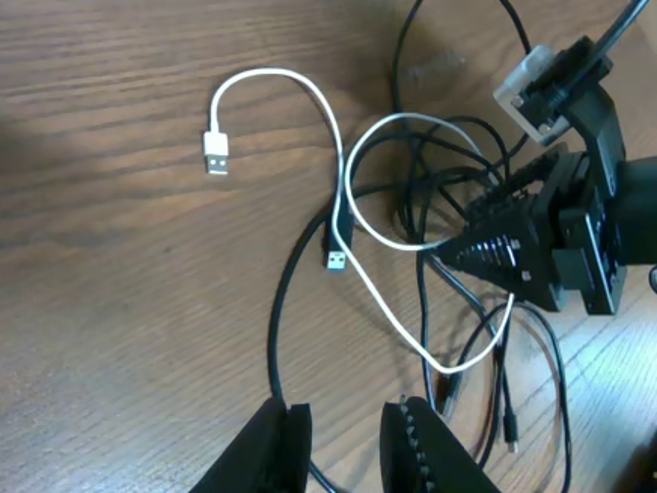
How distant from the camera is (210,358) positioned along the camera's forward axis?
275 millimetres

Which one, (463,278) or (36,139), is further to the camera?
(463,278)

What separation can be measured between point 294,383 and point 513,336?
0.207 metres

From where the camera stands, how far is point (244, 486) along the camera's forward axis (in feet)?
0.208

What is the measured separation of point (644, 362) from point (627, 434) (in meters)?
0.088

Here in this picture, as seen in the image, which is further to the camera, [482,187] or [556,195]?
[482,187]

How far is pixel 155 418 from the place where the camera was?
0.253 m

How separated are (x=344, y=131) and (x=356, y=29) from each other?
0.102m

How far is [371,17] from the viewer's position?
42.0 centimetres

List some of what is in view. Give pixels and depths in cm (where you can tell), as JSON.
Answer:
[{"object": "small plug", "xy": [219, 151], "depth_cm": 30.8}, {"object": "white cable", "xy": [323, 100]}]

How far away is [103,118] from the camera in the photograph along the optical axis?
0.923 feet

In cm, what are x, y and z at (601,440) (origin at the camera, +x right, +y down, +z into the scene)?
(24.8, 17.6, 42.9)

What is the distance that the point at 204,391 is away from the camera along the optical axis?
10.57 inches

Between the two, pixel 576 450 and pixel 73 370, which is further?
pixel 576 450

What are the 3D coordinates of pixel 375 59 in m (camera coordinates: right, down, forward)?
(0.040, -0.156, 0.410)

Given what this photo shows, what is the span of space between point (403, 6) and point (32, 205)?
35.4 centimetres

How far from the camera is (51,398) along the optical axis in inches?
9.18

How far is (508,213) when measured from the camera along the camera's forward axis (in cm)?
25.9
